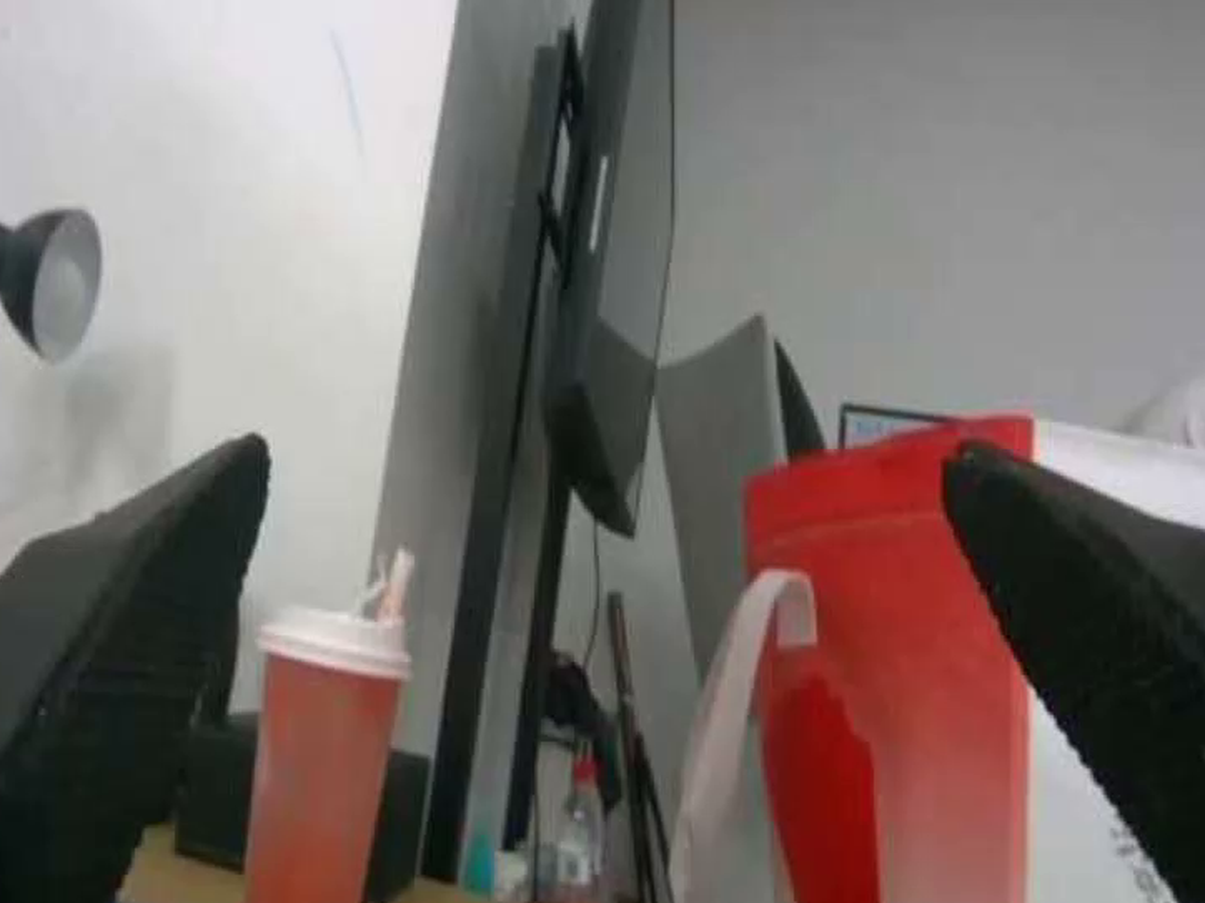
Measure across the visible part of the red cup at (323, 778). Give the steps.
Real size ~ 6.9 cm
Edges: (254, 773), (384, 783)
Apparent size = sqrt((384 - 254)**2 + (783 - 773)**2) = 130 px
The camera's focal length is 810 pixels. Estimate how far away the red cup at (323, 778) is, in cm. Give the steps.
Depth = focal length * real size / apparent size = 810 * 6.9 / 130 = 43.0 cm
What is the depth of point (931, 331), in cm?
265.4
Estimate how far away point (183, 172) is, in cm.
100.0
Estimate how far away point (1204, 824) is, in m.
0.080
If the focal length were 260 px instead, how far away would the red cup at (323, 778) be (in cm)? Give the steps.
Depth = focal length * real size / apparent size = 260 * 6.9 / 130 = 13.8 cm
